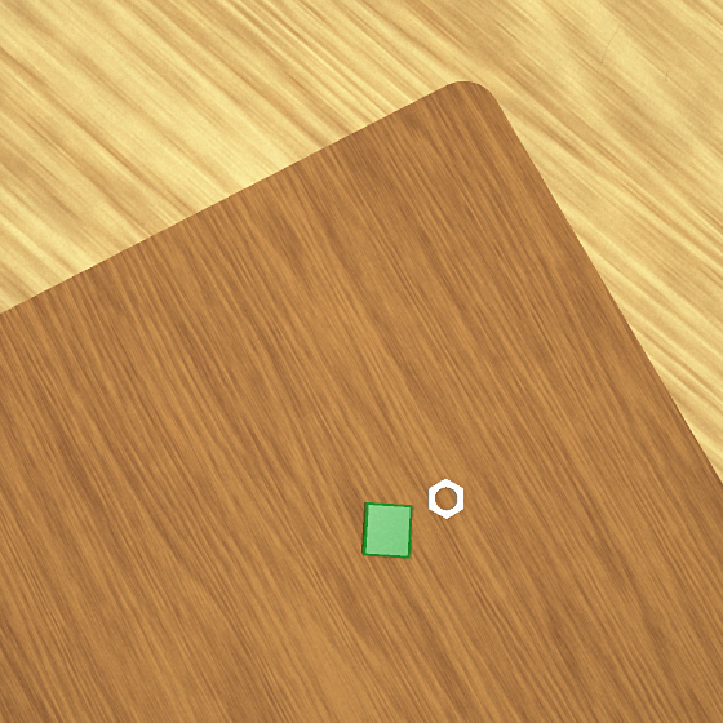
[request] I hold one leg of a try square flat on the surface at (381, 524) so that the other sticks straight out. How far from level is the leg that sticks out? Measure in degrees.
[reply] 90°.
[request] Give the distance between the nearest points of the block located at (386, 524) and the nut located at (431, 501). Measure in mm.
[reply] 9 millimeters.
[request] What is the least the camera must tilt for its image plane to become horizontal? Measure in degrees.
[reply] 8°.
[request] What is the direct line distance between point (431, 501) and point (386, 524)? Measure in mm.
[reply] 32 millimeters.
